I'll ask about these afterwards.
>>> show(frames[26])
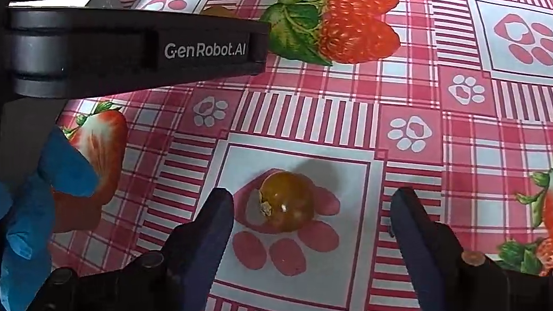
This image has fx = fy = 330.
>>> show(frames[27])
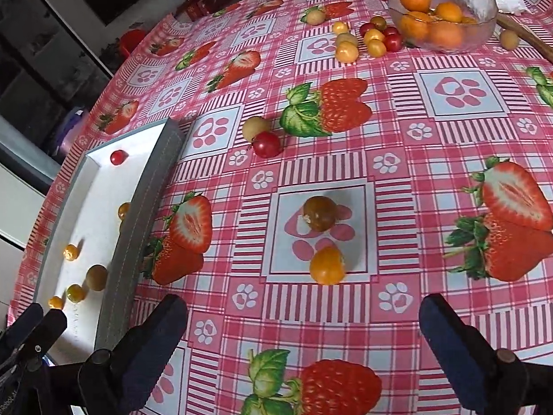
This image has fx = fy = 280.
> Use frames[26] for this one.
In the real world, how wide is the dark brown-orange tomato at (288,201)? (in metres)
0.020 m.
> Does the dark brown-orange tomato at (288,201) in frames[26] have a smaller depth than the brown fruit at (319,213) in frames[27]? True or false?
True.
